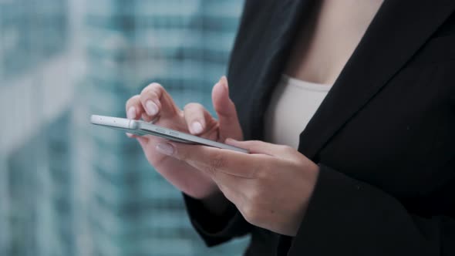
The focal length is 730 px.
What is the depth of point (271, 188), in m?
0.686
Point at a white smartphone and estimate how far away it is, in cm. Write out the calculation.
Location: (156, 132)
Edges: (90, 118), (247, 150)
Span in the image = √((247 − 90)² + (150 − 118)²) = 160 px
Actual span ≈ 14.5 cm
Depth = focal length × actual span / span in the image = 730 × 14.5 / 160 = 66.2 cm
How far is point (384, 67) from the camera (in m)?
0.716
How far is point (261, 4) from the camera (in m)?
0.919
